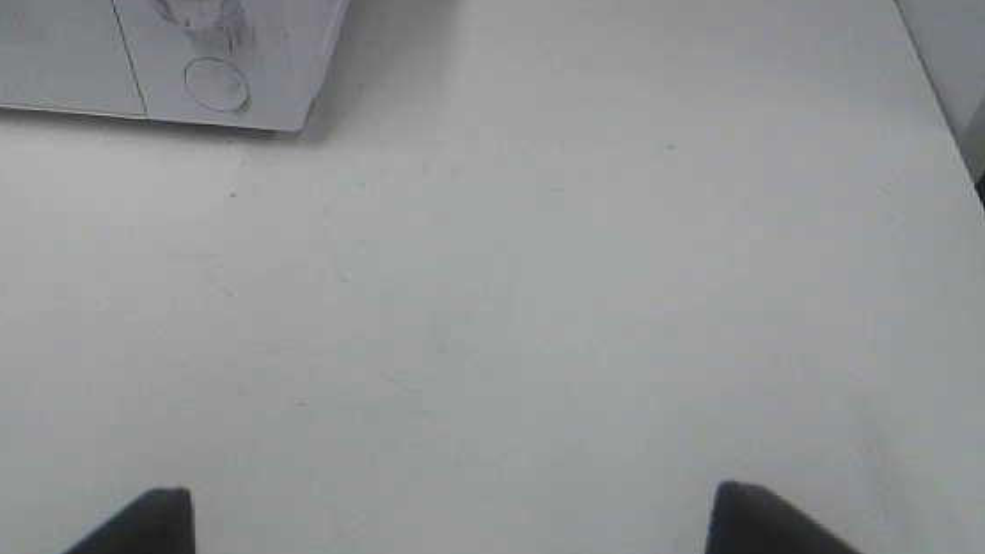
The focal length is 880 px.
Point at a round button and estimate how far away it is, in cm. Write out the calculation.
Location: (215, 86)
Endpoints: (187, 85), (245, 85)
Apparent size = 245 - 187 = 58 px
Actual size ≈ 3.4 cm
Distance from the camera = focal length * actual size / apparent size = 880 * 3.4 / 58 = 51.6 cm
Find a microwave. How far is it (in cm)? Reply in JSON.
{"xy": [141, 23], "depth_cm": 47.6}
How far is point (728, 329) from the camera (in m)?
0.459
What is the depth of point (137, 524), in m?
0.102
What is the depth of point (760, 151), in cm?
55.2
